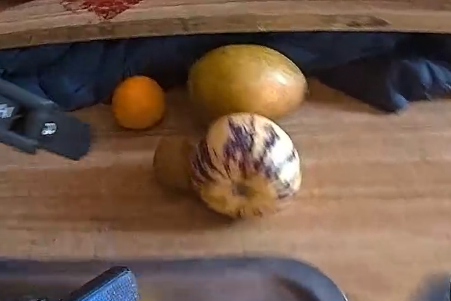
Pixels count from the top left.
Reading this image like a line of Arabic text, which would you reach first, the striped melon or the orange located at (138, 101)?
[A] the striped melon
[B] the orange
-> A
If the photo were rotated a quarter turn counterclockwise, would the dark blue cloth located at (391, 77) end up nearer the top or bottom?
[A] top
[B] bottom
-> A
If the arm must stay on the far side of the small brown fruit located at (171, 162) from the striped melon, which side of the small brown fruit located at (171, 162) should it be on, right or left?
[A] right
[B] left
-> B
To centre the dark blue cloth located at (391, 77) in view, should the wrist camera pan right or left?
[A] left
[B] right
-> B
